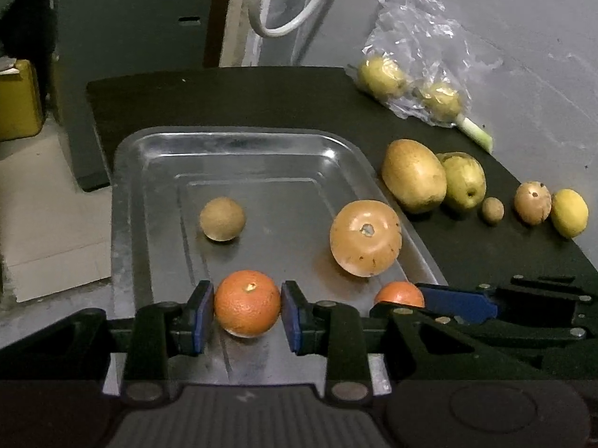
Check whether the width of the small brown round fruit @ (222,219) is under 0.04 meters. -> Yes
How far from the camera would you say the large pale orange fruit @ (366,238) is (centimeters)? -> About 19.9 centimeters from the camera.
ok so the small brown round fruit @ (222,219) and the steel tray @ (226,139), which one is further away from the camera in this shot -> The farther one is the steel tray.
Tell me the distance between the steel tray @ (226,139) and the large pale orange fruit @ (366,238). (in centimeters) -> Approximately 14.3 centimeters.
